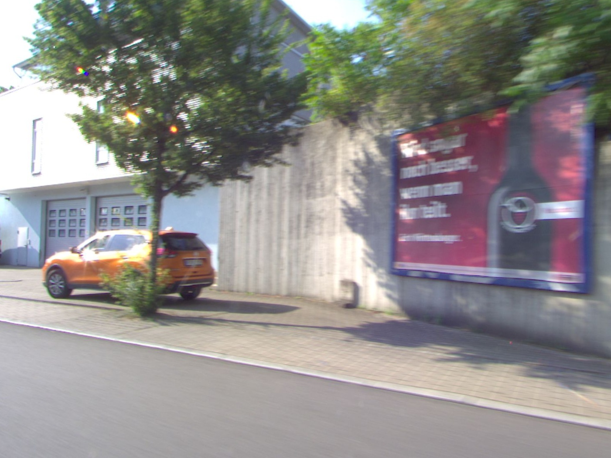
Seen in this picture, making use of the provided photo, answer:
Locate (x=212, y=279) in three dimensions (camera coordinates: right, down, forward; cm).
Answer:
(-219, 116, 1035)

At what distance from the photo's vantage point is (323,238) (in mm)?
10679

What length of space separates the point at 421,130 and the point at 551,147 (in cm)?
190

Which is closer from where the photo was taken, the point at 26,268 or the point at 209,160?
the point at 209,160

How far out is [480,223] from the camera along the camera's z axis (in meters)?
6.60

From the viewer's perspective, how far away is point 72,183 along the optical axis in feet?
70.0

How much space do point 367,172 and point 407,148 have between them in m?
2.22

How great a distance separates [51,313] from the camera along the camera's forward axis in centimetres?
859

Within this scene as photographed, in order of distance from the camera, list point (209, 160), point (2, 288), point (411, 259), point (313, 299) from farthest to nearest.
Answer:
point (2, 288)
point (313, 299)
point (209, 160)
point (411, 259)

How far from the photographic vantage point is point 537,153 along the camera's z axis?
584 cm

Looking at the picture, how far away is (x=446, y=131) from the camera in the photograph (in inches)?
277

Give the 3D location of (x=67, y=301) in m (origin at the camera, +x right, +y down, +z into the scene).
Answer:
(-5.43, 1.61, 10.34)

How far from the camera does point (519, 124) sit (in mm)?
6131

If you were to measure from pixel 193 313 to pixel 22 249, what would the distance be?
71.4 feet

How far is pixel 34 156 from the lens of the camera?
75.2ft

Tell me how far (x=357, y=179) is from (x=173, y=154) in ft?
13.3

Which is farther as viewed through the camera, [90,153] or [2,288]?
[90,153]

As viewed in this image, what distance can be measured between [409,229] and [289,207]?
4342 millimetres

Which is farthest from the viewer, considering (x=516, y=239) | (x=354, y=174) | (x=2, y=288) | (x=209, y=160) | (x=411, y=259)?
(x=2, y=288)

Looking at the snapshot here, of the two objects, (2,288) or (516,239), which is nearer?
(516,239)

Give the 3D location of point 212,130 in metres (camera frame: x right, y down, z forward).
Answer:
(-1.66, -1.70, 7.90)

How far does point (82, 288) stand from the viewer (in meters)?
10.6

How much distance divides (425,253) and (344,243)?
2.63m
